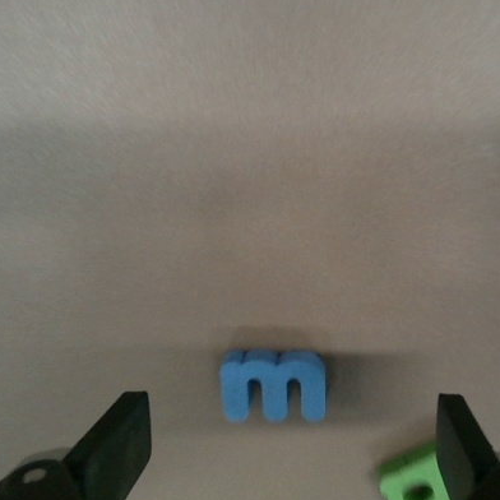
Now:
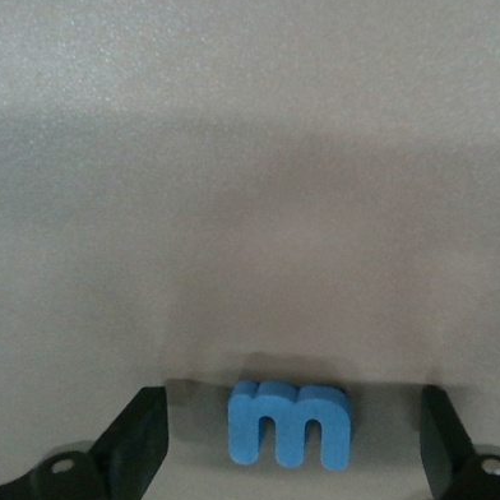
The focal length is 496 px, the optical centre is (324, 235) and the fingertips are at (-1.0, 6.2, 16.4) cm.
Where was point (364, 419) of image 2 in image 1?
[336, 375]
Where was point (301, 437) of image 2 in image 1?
[284, 394]
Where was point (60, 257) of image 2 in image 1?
[68, 254]
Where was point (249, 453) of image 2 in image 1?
[240, 411]
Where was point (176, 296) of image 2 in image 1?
[170, 282]
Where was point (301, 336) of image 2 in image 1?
[280, 309]
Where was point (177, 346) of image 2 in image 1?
[173, 324]
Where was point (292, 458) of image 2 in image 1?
[277, 413]
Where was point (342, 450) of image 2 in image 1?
[319, 403]
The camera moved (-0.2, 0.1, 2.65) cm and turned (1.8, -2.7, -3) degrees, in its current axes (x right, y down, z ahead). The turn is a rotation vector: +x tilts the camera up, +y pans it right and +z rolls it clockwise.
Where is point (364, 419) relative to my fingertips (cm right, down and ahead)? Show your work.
In image 1: (336, 375)
Lens distortion: small
Without the rotation = (336, 375) rotated by (-1.8, 2.7, 3) degrees = (352, 393)
Disparity in y = 393 - 419 = -26 px
Pixels from centre = 393 - 235 = 158 px
Depth = (focal length * move down - pixels from centre * move ahead) / disparity = (496 * 0.1 - 158 * 2.65) / (-26) = (49.6 - 418.7) / (-26) = -369.1 / (-26) = 14.2 cm
Right of the camera = (x - centre x) * depth / focal length = (364 - 324) * 14.2 / 496 = 1.1 cm
Down from the camera = (y - centre y) * depth / focal length = (419 - 235) * 14.2 / 496 = 5.3 cm
Offset = (right, down, depth) - fingertips = (1.1, 5.3, 14.2) - (-1.0, 6.2, 16.4) = (2.1, -0.9, -2.2) cm
If I closed now, would that point be between the fingertips? maybe
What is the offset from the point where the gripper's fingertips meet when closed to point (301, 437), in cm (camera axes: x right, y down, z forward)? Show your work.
In image 1: (284, 394)
Lens distortion: small
Without the rotation = (284, 394) rotated by (-1.8, 2.7, 3) degrees = (298, 409)
Disparity in y = 409 - 437 = -28 px
Pixels from centre = 409 - 235 = 174 px
Depth = (focal length * move down - pixels from centre * move ahead) / disparity = (496 * 0.1 - 174 * 2.65) / (-28) = (49.6 - 461.1) / (-28) = -411.5 / (-28) = 14.7 cm
Right of the camera = (x - centre x) * depth / focal length = (301 - 324) * 14.7 / 496 = -0.7 cm
Down from the camera = (y - centre y) * depth / focal length = (437 - 235) * 14.7 / 496 = 6.0 cm
Offset = (right, down, depth) - fingertips = (-0.7, 6.0, 14.7) - (-1.0, 6.2, 16.4) = (0.3, -0.2, -1.7) cm
If I closed now, would that point be between the fingertips? yes
